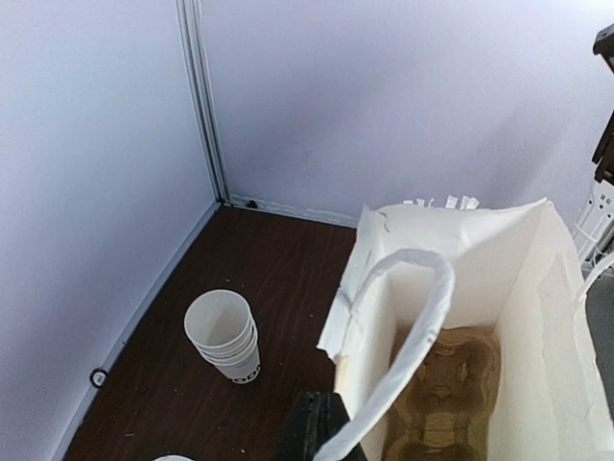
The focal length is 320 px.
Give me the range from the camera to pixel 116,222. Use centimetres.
50.9 cm
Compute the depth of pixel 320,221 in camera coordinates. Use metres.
0.754 m
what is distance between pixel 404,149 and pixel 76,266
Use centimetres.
65.7 cm
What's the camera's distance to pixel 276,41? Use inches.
21.5 in
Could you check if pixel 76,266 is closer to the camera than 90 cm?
yes
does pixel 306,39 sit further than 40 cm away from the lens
yes
